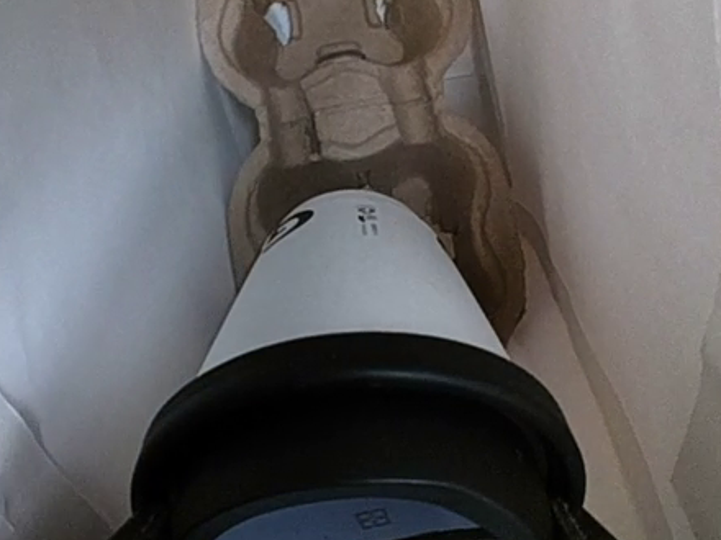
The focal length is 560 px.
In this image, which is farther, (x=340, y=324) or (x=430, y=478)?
(x=340, y=324)

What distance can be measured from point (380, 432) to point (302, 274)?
5.5 cm

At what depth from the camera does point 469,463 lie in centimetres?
7.6

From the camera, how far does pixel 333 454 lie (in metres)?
0.074

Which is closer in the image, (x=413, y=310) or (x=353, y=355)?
(x=353, y=355)

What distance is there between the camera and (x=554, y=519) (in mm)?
86

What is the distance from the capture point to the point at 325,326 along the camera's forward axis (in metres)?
0.098

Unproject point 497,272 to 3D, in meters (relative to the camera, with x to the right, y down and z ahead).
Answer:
(0.055, 0.001, 0.221)

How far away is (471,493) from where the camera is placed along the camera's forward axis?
2.86 inches

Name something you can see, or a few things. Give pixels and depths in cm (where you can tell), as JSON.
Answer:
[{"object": "brown cardboard cup carrier", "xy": [330, 2]}, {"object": "white cup", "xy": [354, 280], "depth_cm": 11.7}, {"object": "black lid", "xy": [313, 421], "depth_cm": 7.9}]

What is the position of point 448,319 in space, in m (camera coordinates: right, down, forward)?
(0.017, 0.010, 0.109)

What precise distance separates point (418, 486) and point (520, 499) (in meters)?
0.018

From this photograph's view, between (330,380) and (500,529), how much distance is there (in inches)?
1.35

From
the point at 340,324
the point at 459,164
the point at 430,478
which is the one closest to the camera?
the point at 430,478

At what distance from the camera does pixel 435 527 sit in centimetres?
7.9

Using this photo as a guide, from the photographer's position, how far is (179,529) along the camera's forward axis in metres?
0.078

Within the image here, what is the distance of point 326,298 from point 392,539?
0.048 meters

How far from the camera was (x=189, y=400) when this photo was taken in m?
0.083
